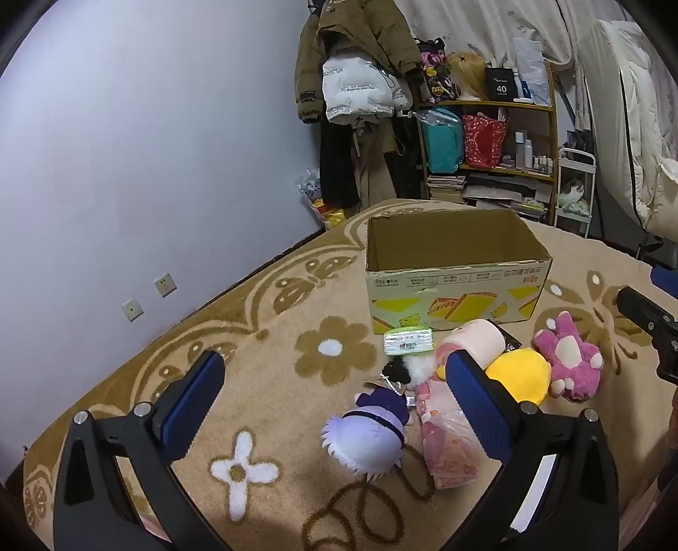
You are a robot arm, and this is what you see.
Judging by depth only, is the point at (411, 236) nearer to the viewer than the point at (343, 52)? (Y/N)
Y

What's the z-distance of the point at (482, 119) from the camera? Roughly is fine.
87 cm

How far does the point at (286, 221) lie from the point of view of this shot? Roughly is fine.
140 cm

